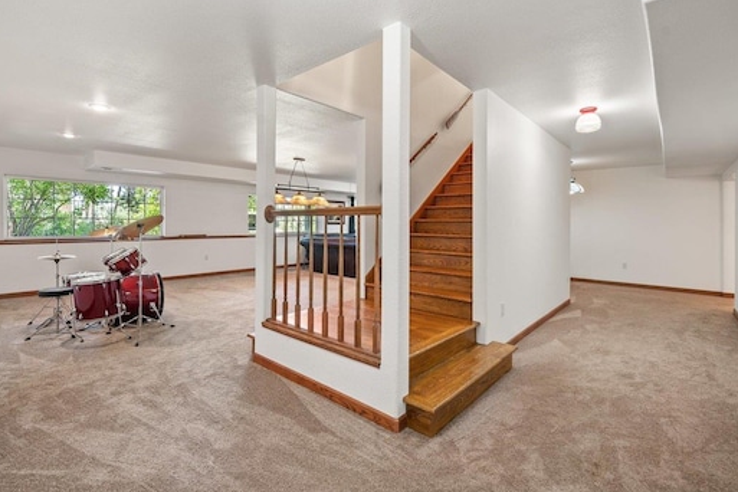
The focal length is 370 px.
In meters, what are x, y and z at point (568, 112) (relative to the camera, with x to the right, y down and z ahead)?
(1.90, -1.29, 3.68)

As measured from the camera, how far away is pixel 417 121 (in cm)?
423

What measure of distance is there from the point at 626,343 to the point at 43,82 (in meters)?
5.68

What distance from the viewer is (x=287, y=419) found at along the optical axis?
2151 millimetres

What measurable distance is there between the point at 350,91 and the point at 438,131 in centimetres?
159

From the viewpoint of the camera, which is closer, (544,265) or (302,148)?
(544,265)

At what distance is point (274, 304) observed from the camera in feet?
9.65

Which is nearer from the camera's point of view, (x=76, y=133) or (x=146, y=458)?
(x=146, y=458)

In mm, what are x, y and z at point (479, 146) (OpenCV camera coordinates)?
(885, -822, 3061)

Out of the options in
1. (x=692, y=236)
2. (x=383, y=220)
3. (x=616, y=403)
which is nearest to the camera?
(x=383, y=220)

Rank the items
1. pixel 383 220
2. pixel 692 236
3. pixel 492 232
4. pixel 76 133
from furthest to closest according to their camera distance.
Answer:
pixel 692 236, pixel 76 133, pixel 492 232, pixel 383 220

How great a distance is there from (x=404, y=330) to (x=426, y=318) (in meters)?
1.15

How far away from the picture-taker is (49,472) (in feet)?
5.25

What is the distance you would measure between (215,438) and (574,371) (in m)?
2.68

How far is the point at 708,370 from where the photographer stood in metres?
3.18

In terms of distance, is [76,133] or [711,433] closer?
[711,433]

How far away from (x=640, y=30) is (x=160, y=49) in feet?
9.31

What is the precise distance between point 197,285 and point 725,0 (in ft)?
22.9

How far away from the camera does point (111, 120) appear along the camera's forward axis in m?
3.76

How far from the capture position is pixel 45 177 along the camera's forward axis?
17.7 ft

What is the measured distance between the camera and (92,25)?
6.21ft

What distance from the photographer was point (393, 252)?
6.80ft

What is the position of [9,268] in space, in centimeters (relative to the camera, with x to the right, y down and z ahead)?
(-538, 33, 503)
